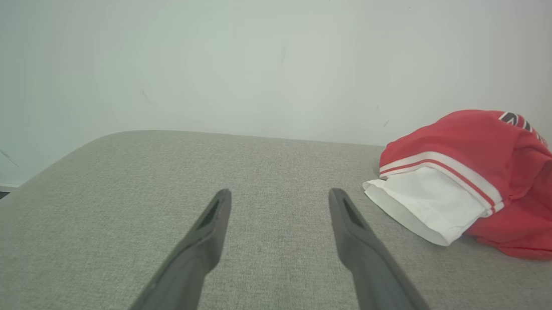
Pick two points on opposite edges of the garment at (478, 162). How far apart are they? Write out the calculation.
Real span ≈ 12.1 cm
Opposite edges: (468, 234), (487, 110)
Apparent span = √((487 − 468)² + (234 − 110)²) = 125 px
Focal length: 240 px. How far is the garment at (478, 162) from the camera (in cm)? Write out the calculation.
Depth = focal length × real span / apparent span = 240 × 12.1 / 125 = 23.2 cm
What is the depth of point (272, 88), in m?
0.560
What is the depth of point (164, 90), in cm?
55.9
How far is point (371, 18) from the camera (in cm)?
49.1
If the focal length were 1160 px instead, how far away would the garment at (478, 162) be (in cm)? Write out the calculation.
Depth = focal length × real span / apparent span = 1160 × 12.1 / 125 = 112.3 cm
